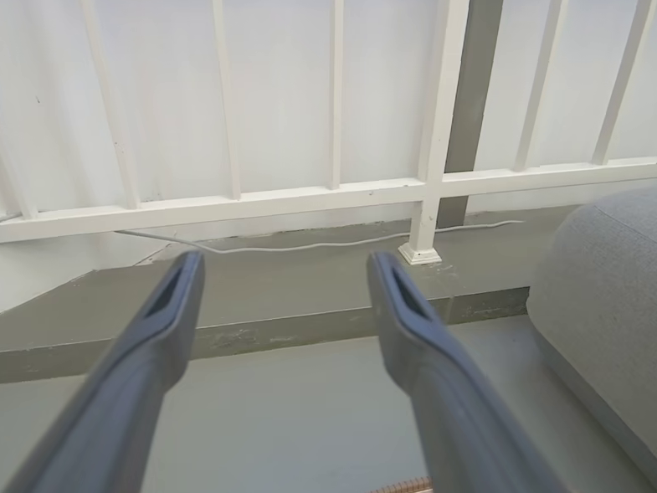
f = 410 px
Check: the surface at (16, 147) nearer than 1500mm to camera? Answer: yes
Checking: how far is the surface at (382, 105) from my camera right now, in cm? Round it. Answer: 99cm
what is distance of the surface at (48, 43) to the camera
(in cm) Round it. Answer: 63cm
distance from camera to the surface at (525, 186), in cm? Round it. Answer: 89cm
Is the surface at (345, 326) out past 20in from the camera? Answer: yes
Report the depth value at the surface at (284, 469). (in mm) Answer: 578mm
